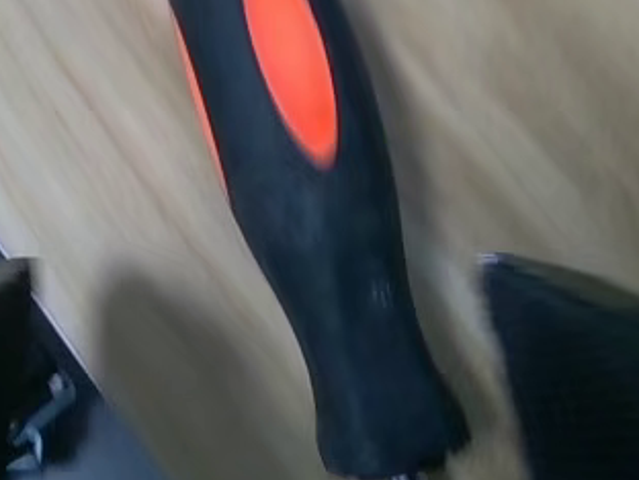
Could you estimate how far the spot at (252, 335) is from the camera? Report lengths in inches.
4.8 inches
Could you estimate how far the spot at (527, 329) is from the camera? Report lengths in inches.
3.9 inches
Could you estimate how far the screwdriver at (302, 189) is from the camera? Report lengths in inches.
4.3 inches
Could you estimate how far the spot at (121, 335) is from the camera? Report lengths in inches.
4.7 inches
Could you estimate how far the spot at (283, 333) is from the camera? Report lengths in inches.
4.8 inches
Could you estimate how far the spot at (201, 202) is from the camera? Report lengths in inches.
5.1 inches
